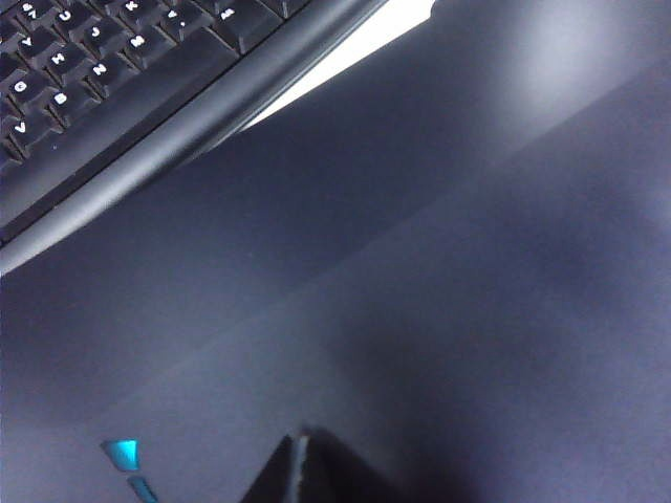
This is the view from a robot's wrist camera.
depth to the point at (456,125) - 13.9 centimeters
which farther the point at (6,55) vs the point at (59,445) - the point at (6,55)
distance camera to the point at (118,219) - 15.4 centimeters
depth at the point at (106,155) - 17.5 centimeters
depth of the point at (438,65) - 15.1 centimeters
